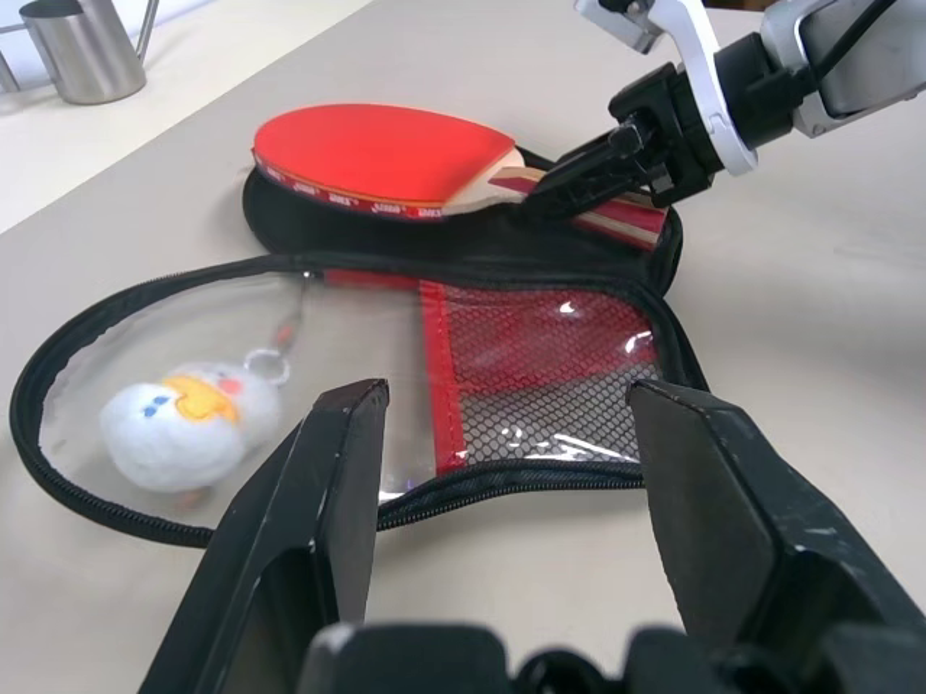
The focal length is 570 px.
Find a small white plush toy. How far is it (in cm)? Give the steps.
Position in the image: (178, 433)
Edge pixels: (112, 458), (278, 394)
Span in pixels = √((278 - 112)² + (458 - 394)²) = 178 px
Actual span ≈ 6.3 cm
Distance = focal length · actual span / span in pixels = 570 · 6.3 / 178 = 20.2 cm
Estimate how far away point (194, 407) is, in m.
0.194
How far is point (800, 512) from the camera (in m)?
0.064
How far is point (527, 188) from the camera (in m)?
0.309
